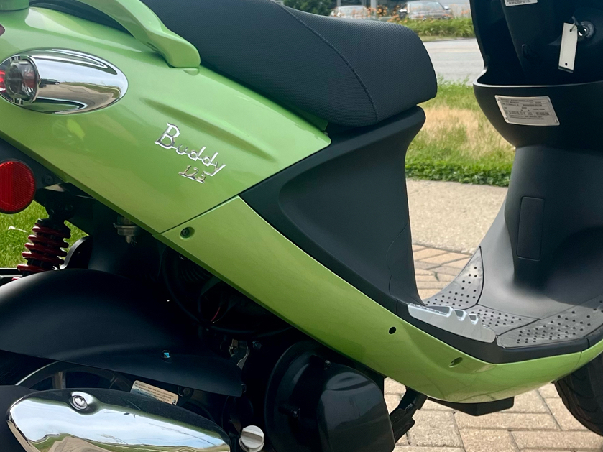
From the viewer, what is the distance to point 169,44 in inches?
67.3

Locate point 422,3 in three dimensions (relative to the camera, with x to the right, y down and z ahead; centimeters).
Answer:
(497, -920, 4055)

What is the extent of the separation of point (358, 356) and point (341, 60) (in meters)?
0.59

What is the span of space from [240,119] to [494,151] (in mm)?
5087

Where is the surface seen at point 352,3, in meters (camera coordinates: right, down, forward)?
(2.64, -11.57, 50.55)

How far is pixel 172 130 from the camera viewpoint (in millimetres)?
1682

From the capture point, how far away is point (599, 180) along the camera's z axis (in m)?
2.78

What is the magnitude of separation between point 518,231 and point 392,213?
0.92 metres

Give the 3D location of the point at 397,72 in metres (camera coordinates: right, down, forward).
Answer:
(0.20, -0.32, 2.03)

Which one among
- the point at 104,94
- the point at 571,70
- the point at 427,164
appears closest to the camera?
the point at 104,94

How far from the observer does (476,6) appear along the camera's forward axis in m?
2.81

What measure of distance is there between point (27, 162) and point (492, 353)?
1115 mm

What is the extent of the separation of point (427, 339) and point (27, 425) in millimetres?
883

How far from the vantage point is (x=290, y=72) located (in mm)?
1864

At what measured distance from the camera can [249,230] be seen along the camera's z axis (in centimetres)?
176

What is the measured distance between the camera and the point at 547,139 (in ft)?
9.46

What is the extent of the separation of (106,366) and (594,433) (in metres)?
1.76

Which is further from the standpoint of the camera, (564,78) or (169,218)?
(564,78)

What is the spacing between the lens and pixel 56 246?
198 cm

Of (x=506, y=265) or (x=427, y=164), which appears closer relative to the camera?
(x=506, y=265)

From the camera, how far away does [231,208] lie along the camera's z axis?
1740mm

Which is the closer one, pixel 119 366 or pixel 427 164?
pixel 119 366

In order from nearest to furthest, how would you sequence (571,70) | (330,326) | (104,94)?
1. (104,94)
2. (330,326)
3. (571,70)
